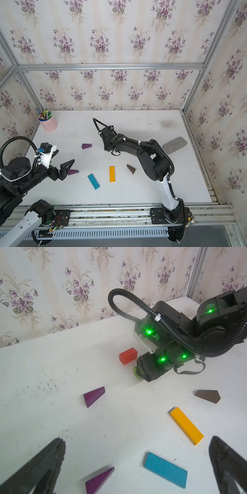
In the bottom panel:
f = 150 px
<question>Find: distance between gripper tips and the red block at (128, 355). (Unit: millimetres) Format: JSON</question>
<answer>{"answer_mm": 412}</answer>
